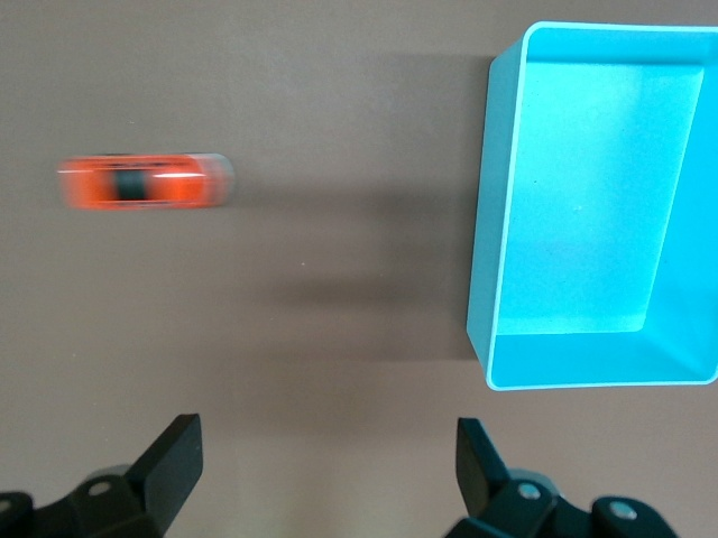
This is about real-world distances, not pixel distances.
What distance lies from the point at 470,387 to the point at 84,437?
0.47 m

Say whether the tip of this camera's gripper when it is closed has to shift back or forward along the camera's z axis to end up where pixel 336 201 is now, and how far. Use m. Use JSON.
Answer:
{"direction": "forward", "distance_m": 0.290}

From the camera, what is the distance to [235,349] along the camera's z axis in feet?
1.63

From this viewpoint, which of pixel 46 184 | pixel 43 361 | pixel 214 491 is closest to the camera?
pixel 46 184

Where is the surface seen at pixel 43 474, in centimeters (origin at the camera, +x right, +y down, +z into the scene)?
(-39.4, 25.2, 53.2)

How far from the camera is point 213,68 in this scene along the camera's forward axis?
408mm

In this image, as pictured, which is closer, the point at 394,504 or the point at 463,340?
the point at 463,340

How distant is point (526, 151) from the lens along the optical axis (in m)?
0.45

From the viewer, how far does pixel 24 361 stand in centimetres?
48.4

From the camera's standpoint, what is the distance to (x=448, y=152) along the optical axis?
44.7cm

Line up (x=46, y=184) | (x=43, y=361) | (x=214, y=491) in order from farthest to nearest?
(x=214, y=491)
(x=43, y=361)
(x=46, y=184)

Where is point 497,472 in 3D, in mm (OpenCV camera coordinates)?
(36, 54, 115)

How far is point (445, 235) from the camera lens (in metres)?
0.47

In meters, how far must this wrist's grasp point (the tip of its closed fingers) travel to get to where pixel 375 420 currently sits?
0.40

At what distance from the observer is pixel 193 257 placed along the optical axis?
462 mm

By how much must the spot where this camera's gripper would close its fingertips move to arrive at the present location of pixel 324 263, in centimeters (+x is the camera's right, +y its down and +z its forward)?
(-2.9, -6.7, 31.0)

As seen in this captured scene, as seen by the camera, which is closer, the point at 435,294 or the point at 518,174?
the point at 518,174

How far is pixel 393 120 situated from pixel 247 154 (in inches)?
5.90

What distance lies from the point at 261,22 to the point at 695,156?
459mm

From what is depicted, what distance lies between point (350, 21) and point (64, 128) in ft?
0.96

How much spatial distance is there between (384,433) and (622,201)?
1.274ft

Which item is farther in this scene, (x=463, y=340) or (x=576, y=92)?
(x=463, y=340)

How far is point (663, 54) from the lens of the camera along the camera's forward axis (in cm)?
39.9

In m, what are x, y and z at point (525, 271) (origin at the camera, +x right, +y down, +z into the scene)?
(0.186, 0.001, 0.491)

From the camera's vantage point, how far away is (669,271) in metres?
0.48

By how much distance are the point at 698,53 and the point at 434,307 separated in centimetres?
34.5

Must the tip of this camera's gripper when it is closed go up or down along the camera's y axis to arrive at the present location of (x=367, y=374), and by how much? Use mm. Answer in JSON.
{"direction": "down", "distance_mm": 65}
